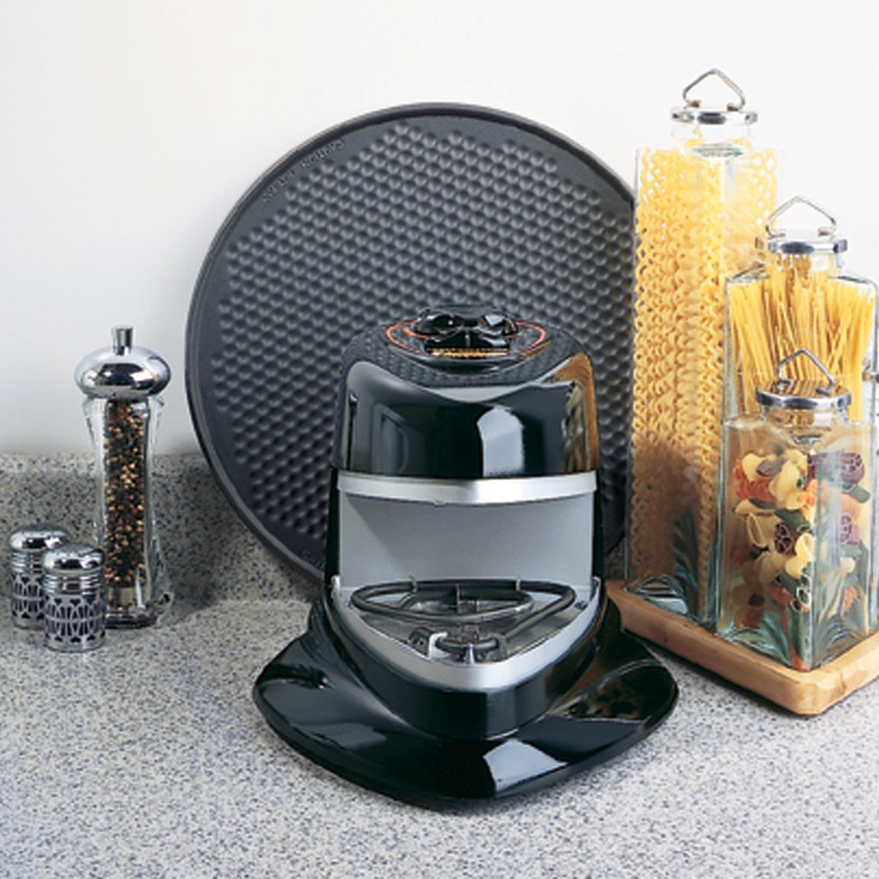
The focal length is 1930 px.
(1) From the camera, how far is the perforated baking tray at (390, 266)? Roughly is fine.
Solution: about 1.3 meters
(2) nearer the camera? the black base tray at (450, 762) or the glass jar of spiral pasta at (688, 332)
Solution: the black base tray
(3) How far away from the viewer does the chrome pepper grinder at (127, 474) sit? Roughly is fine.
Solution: about 1.3 meters
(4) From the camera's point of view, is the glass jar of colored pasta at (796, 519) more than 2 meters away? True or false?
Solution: false
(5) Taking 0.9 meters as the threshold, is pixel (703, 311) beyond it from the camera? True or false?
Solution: true
